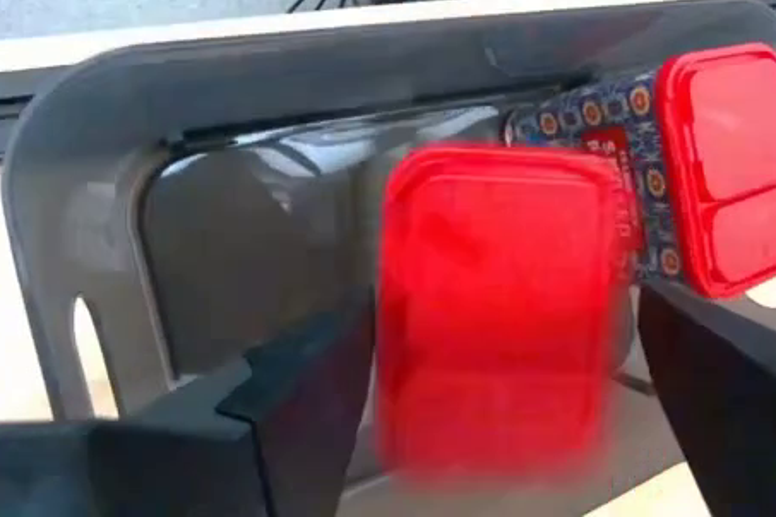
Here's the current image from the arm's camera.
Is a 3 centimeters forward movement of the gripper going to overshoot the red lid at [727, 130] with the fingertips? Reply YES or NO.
NO

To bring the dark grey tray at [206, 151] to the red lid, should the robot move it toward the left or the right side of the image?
right

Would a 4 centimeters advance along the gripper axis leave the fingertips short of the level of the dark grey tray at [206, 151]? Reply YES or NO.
YES

